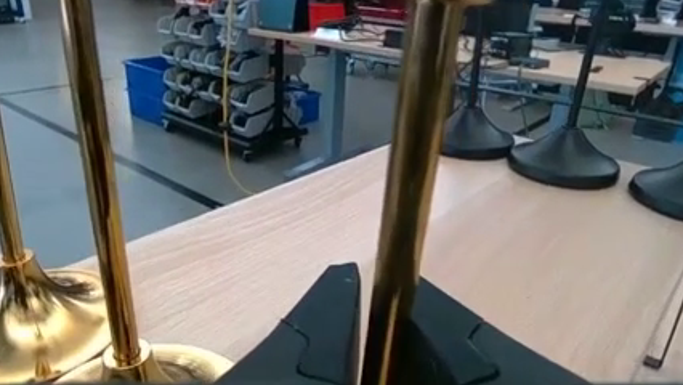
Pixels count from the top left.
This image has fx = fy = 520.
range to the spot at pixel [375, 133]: 335.3 cm
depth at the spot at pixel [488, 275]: 22.1 cm
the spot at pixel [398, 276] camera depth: 7.3 cm
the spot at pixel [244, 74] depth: 278.6 cm
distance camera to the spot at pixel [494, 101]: 374.1 cm
